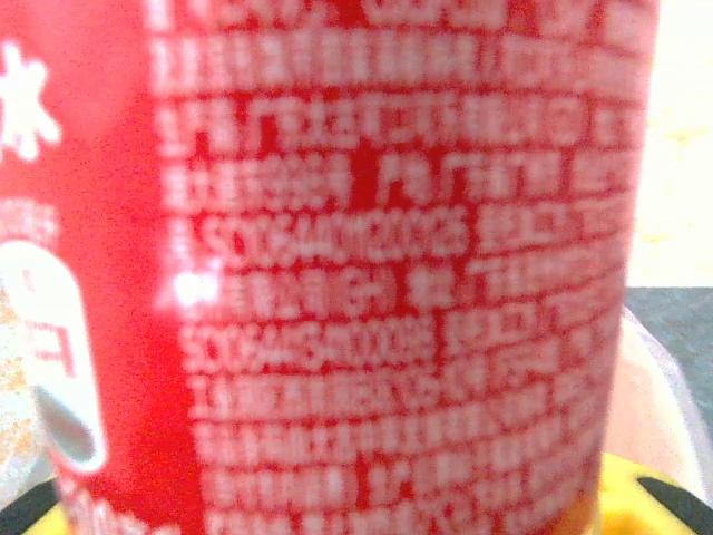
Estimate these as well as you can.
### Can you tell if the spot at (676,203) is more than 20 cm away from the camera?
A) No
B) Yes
B

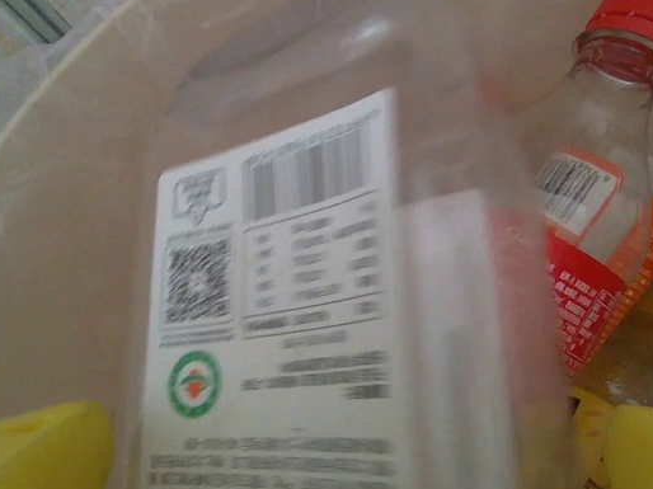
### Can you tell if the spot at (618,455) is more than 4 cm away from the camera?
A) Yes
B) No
A

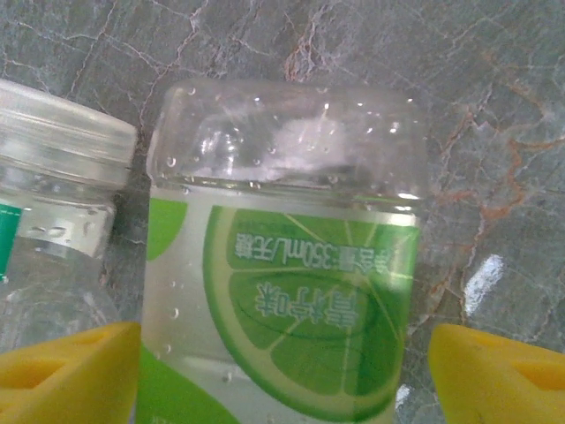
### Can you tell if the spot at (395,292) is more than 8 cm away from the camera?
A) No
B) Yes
A

